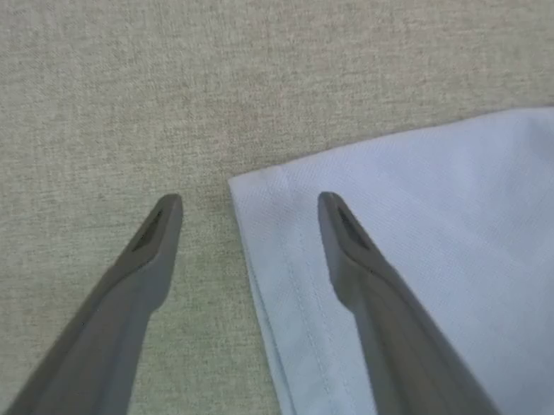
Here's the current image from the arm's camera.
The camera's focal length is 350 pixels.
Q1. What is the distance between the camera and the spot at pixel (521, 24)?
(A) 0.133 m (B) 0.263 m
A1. A

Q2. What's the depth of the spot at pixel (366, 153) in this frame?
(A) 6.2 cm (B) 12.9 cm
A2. B

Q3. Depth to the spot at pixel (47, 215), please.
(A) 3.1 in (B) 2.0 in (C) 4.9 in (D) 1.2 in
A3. C

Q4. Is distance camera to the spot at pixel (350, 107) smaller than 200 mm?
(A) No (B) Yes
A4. B

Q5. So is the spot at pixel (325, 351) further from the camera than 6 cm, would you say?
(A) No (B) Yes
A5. B

